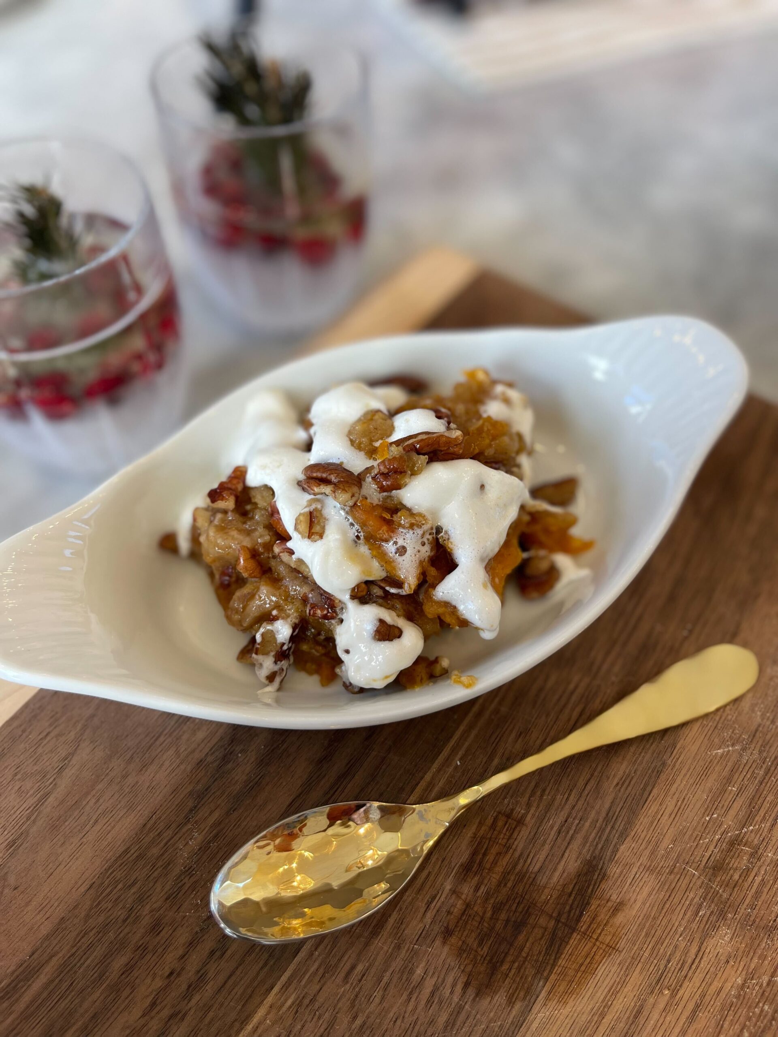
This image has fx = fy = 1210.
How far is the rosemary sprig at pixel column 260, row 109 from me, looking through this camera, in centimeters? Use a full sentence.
In camera coordinates, the rosemary sprig at pixel column 260, row 109 has a depth of 41.1 cm.
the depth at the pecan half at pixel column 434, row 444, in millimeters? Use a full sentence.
Along the camera's viewing axis, the pecan half at pixel column 434, row 444 is 306 mm out.
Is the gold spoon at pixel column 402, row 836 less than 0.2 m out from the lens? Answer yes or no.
No.
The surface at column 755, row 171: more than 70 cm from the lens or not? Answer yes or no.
No.
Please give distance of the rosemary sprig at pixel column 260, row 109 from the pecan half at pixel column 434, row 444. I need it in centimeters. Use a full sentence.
The distance separating the rosemary sprig at pixel column 260, row 109 and the pecan half at pixel column 434, row 444 is roughly 16.9 cm.
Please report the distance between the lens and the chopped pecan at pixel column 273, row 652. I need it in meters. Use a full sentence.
The camera is separated from the chopped pecan at pixel column 273, row 652 by 0.306 m.
